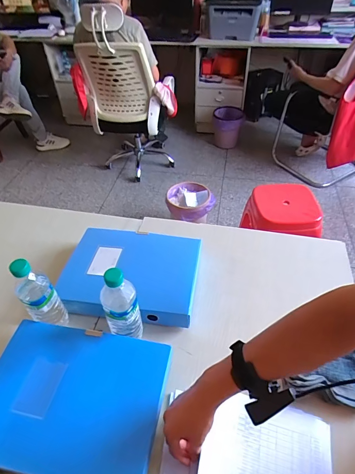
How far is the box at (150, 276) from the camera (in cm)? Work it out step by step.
Opposite edges: (63, 268), (195, 286)
Physical span ≈ 33.3 cm
Span in pixels = √((195 − 63)² + (286 − 268)²) = 133 px
Focal length ≈ 310 px
Depth = focal length × physical span / span in pixels = 310 × 33.3 / 133 = 77.6 cm
